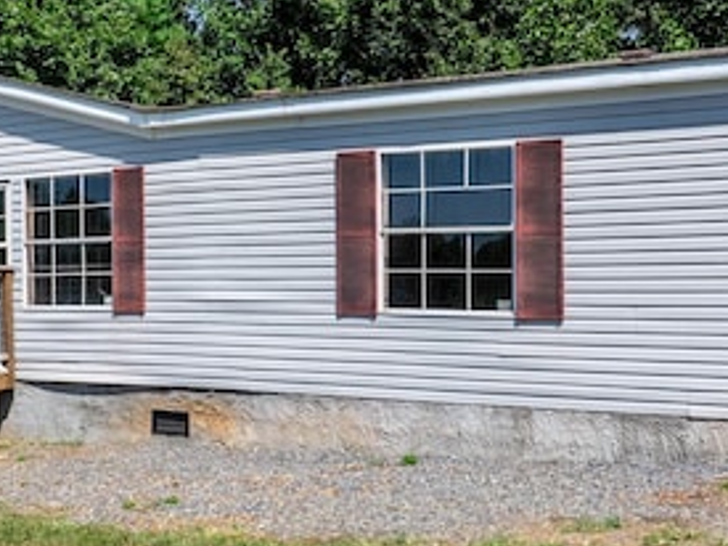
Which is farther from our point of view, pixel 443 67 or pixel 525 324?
pixel 443 67

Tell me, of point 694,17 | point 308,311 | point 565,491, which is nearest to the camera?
point 565,491

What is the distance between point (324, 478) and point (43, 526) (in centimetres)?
229

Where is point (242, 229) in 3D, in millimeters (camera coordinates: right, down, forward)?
(-1101, -395, 10040)

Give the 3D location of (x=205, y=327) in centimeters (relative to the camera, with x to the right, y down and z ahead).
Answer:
(-146, 50, 1020)

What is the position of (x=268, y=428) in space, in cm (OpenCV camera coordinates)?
(-85, 138, 995)

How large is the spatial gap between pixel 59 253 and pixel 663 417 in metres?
5.79

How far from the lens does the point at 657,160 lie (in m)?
8.55

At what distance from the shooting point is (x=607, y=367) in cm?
873

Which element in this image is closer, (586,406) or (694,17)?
(586,406)

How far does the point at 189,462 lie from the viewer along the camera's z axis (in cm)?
935

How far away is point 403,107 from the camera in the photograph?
9.26m

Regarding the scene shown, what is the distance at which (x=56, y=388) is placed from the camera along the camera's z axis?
10784mm

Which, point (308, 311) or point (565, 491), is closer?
point (565, 491)

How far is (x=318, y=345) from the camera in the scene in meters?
9.72

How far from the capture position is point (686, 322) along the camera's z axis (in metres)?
8.47

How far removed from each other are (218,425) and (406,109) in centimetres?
331

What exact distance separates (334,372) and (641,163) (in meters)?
3.01

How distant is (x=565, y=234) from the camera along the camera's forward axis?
8.83 metres

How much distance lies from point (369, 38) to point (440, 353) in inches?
490

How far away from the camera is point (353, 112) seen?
9.49 m

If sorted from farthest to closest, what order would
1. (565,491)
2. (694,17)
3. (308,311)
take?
(694,17) → (308,311) → (565,491)

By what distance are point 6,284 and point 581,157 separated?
18.1 feet
